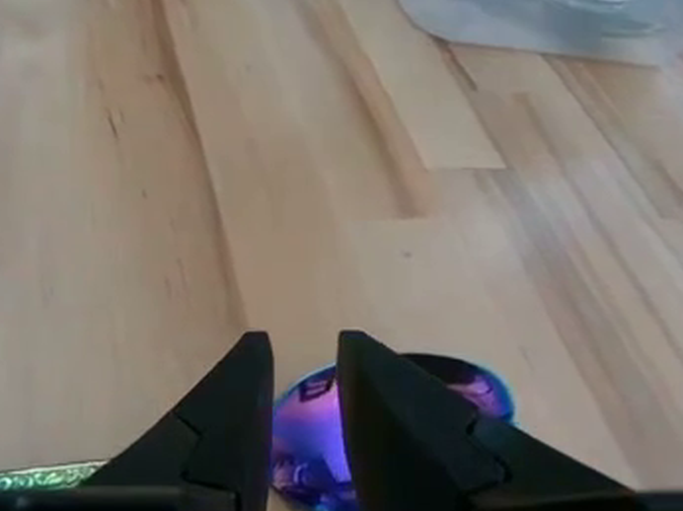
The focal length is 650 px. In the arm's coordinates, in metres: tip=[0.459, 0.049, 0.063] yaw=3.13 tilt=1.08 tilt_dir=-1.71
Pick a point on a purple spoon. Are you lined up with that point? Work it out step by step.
Purple spoon: pixel (320, 444)
Where the gripper would land if lowered straight down: (227, 495)
Gap right in the image ≈ 0.021 m
Gap up in the image ≈ 0.010 m
Image right, in the arm's axes = (cos(yaw), sin(yaw)) = (cos(3.13), sin(3.13)) = (-1.000, 0.012)
Image up, in the arm's axes = (-sin(yaw), cos(yaw)) = (-0.012, -1.000)
Move = gap right × image right + gap up × image up = 0.021 × (-1.000, 0.012) + 0.010 × (-0.012, -1.000) = (-0.021, -0.010) m
Target = tip + move = (0.459, 0.049) + (-0.021, -0.010) = (0.438, 0.039) m
Length of the move = √((-0.021)² + (-0.010)²) = 0.023 m
Lined up (within 0.02 m)? 0.023 ≥ 0.02, so no
